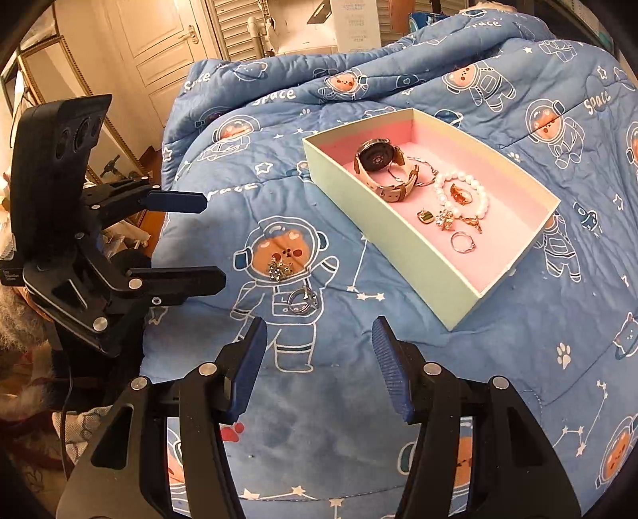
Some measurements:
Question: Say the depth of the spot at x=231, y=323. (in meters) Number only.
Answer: 0.159

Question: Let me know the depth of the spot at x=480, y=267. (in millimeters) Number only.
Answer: 161

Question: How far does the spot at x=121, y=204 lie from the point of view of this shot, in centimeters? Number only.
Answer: 13.6

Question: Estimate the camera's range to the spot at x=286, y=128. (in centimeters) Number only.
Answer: 31.0

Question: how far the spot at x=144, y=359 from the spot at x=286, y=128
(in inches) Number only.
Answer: 12.7

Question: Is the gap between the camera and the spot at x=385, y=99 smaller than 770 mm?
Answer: Yep

